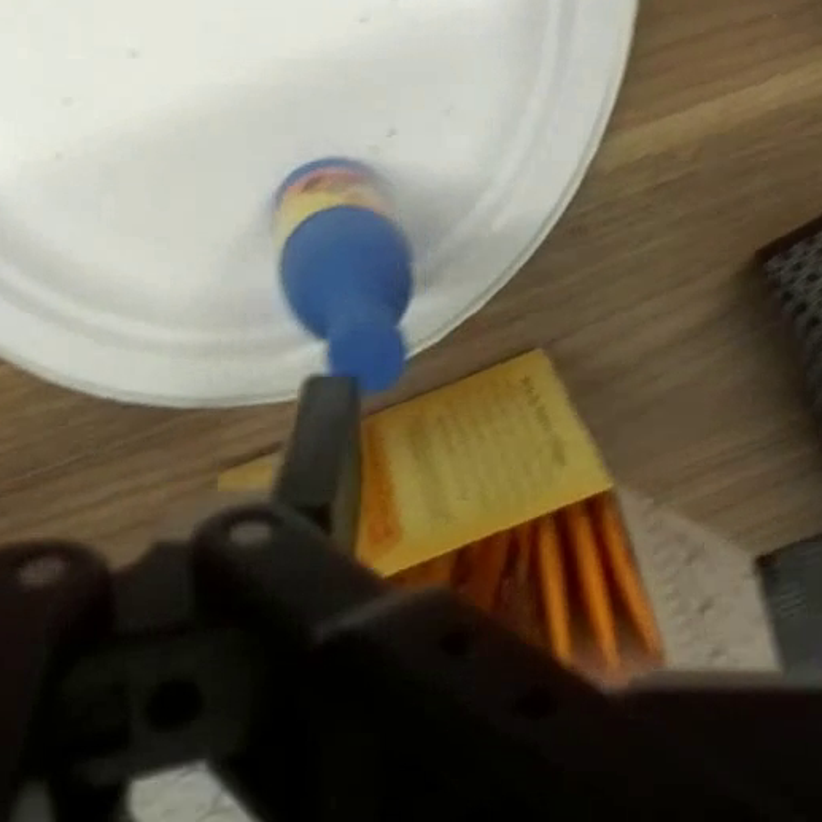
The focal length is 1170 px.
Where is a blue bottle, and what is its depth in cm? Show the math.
Pixel: (347, 259)
Edge pixels: (282, 283), (410, 269)
Span in the image = √((410 - 282)² + (283 - 269)²) = 129 px
True span ≈ 3.1 cm
Depth = focal length · true span / span in the image = 1170 · 3.1 / 129 = 28.1 cm
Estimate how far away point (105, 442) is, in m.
0.362
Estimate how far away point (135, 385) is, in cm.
33.1
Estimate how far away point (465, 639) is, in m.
0.092
